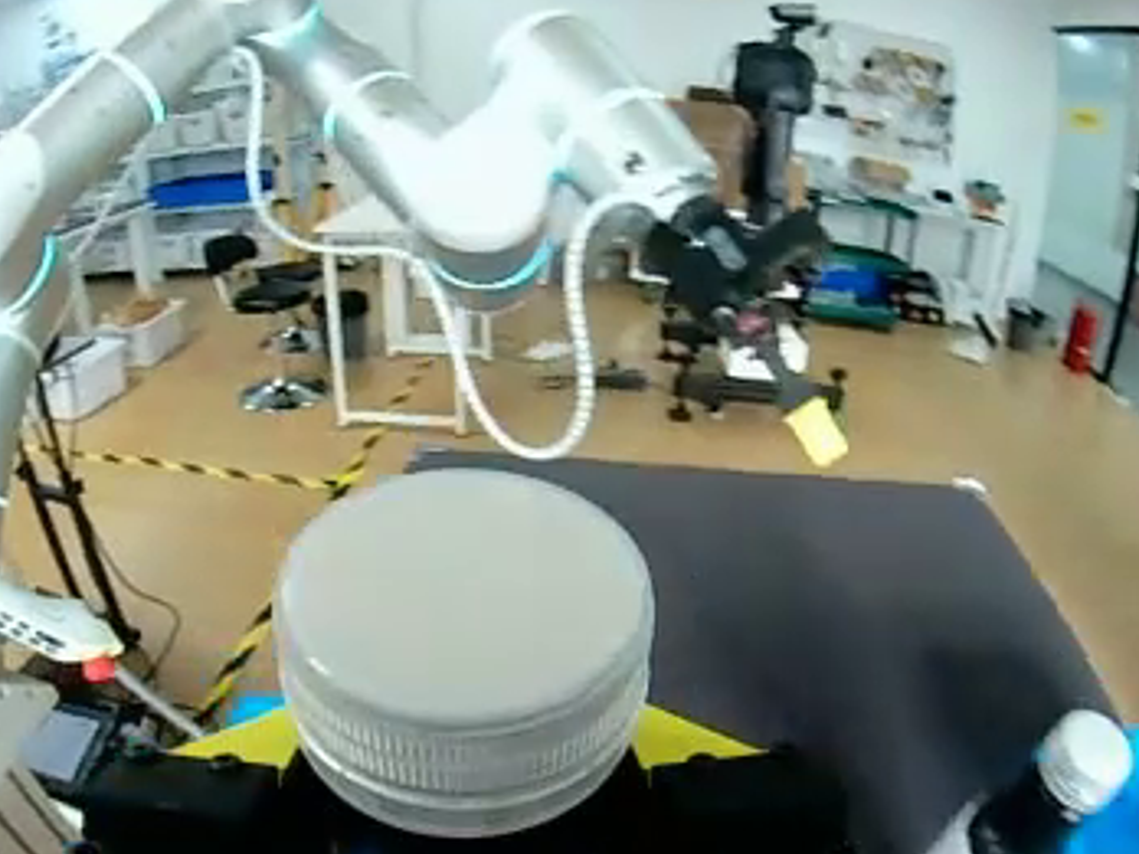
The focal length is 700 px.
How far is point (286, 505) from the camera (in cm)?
198.8
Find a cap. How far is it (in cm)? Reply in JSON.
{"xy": [463, 613], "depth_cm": 7.6}
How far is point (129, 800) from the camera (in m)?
0.07
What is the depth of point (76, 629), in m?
0.47
